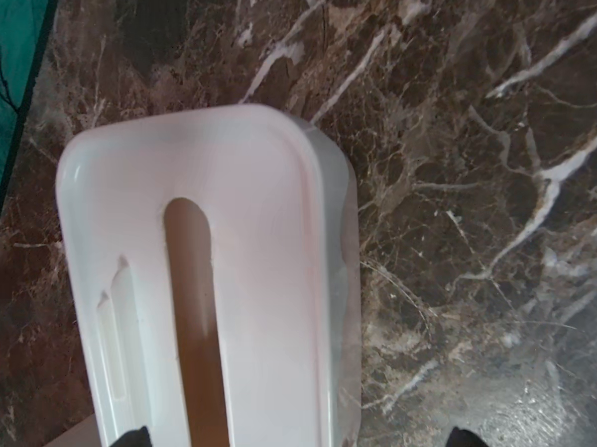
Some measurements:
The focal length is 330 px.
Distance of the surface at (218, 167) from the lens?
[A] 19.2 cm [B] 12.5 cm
B
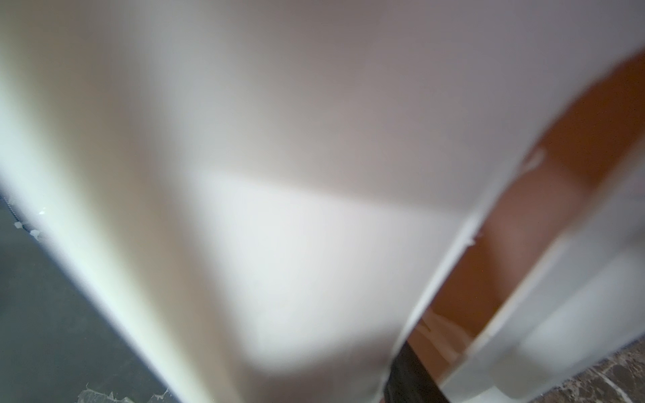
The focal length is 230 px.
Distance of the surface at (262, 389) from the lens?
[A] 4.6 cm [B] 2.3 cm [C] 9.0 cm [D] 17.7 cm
C
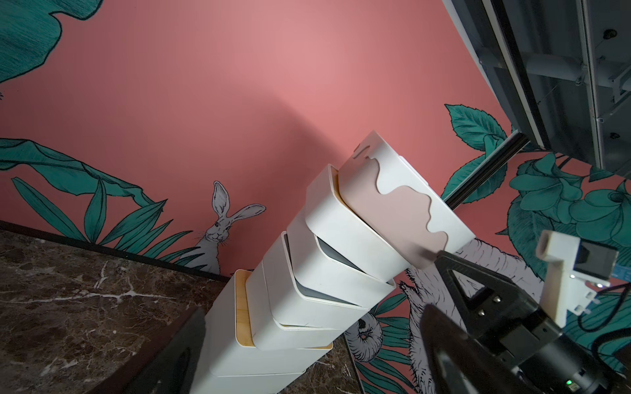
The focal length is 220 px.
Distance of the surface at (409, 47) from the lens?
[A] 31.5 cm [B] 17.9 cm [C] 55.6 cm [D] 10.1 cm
C
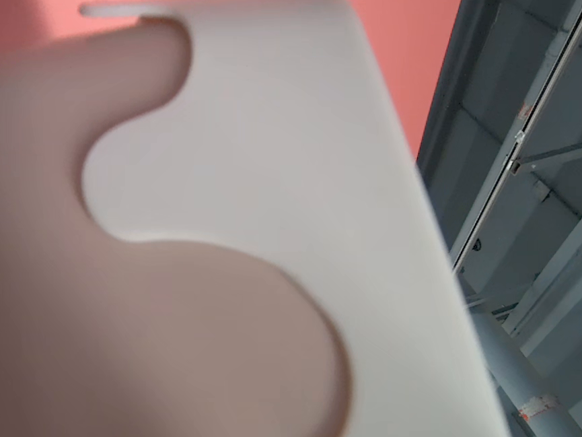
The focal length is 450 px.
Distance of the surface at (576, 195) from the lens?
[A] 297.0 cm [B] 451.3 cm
A
